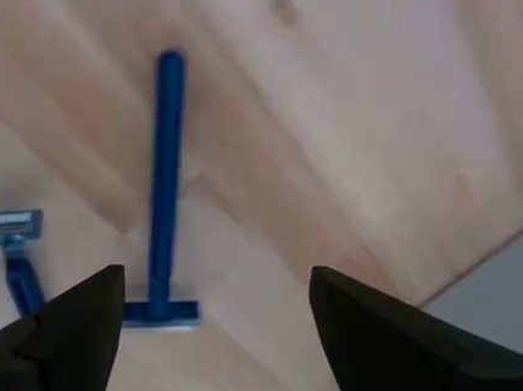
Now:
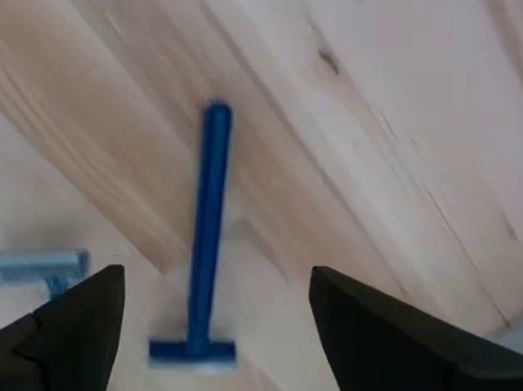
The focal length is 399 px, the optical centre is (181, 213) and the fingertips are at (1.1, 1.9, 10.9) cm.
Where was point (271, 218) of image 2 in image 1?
[229, 172]
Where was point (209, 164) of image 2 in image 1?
[163, 118]
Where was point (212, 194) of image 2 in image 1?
[168, 151]
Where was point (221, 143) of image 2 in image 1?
[175, 94]
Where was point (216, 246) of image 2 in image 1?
[174, 206]
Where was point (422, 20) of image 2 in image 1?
out of view
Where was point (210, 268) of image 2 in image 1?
[169, 228]
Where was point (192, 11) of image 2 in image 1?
out of view
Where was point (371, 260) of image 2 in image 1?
[330, 216]
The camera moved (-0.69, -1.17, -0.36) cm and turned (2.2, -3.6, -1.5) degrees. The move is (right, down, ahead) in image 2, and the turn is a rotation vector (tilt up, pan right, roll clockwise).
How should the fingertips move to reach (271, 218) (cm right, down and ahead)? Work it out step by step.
Same point in image 1: (229, 172)
Lens distortion: small
With the camera's turn undone = (229, 172) rotated by (-2.2, 3.6, 1.5) degrees = (255, 189)
Shift in y = 189 - 218 = -29 px
Pixels from centre = 189 - 213 = -24 px
Depth = (focal length * move down - pixels from centre * move ahead) / shift = (399 * (-1.17) - (-24) * (-0.36)) / (-29) = (-466.83 - 8.64) / (-29) = -475.47 / (-29) = 16.4 cm
Right of the camera = (x - centre x) * depth / focal length = (271 - 181) * 16.4 / 399 = 3.7 cm
Down from the camera = (y - centre y) * depth / focal length = (218 - 213) * 16.4 / 399 = 0.2 cm
From the fingertips = (right, down, depth) - fingertips = (3.7, 0.2, 16.4) - (1.1, 1.9, 10.9) = (2.6, -1.7, 5.5) cm
Between the fingers? no
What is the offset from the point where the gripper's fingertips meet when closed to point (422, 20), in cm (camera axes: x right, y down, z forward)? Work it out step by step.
Same point in image 1: out of view, so can't triangulate
Estimated depth ~ 13.9 cm
Right of the camera ~ 8.5 cm
Down from the camera ~ -6.9 cm
From the fingertips = (right, down, depth) - fingertips = (8.5, -6.9, 13.9) - (1.1, 1.9, 10.9) = (7.4, -8.8, 3.0) cm
Between the fingers? no
